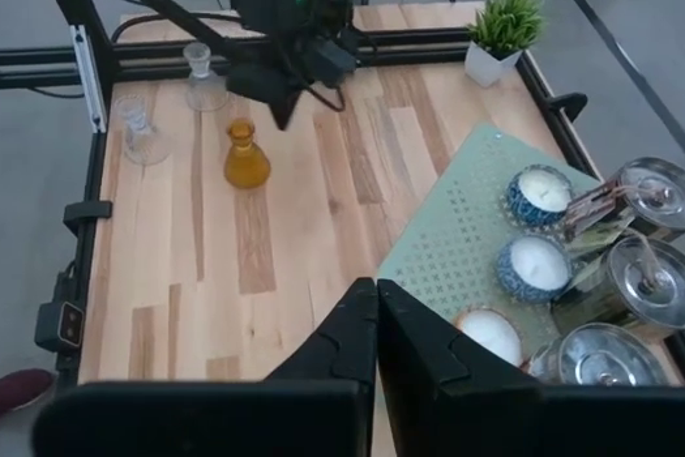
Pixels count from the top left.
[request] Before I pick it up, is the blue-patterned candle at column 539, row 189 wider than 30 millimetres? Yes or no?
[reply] Yes.
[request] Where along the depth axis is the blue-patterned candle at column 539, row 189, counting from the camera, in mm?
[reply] 424
